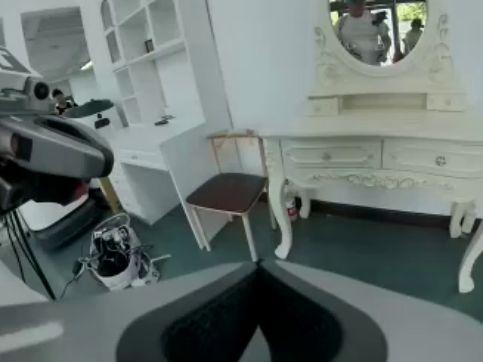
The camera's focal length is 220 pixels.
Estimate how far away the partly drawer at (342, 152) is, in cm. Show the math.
Real size ~ 37.7 cm
Endpoints: (282, 152), (380, 152)
Size in the image = 380 - 282 = 98 px
Depth = focal length * real size / size in the image = 220 * 37.7 / 98 = 84.6 cm
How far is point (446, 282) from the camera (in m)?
0.807
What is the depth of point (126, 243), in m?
1.252
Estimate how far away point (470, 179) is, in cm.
59.4
